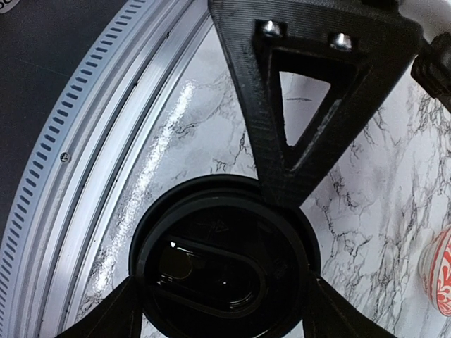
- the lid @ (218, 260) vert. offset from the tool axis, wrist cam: Up by 1.4 centimeters.
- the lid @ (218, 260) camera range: 9.2 centimeters.
